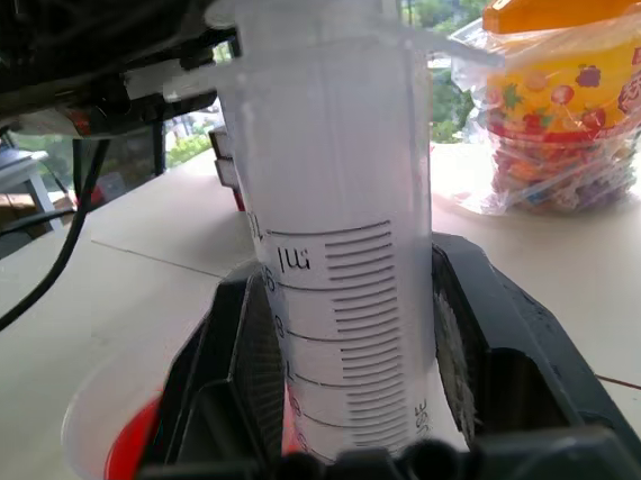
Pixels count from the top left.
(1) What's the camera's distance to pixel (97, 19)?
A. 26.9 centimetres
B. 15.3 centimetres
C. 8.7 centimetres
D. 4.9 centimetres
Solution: C
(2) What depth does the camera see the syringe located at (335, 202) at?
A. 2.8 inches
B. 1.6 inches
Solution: A
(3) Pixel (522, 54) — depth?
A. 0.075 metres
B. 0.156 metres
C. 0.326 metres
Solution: C
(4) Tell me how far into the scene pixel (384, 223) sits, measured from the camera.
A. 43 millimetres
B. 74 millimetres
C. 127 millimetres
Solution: B
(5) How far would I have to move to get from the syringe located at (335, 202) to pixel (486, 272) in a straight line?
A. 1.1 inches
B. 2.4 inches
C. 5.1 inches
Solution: A
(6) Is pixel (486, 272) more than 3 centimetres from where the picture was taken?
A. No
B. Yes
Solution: B
